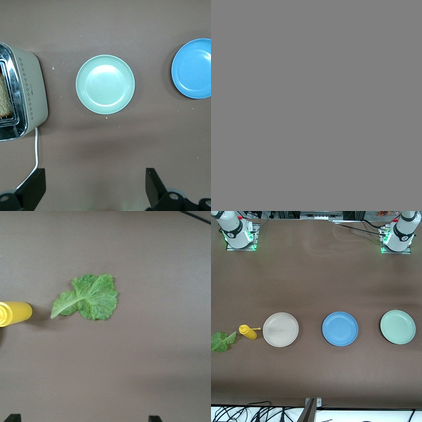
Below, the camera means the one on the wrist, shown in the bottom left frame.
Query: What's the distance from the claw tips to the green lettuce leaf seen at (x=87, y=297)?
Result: 0.393 m
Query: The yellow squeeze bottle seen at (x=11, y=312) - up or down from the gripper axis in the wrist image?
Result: up
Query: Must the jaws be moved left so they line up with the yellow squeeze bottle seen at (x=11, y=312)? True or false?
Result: true
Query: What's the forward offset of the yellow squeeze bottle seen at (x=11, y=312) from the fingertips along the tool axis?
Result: 0.267 m
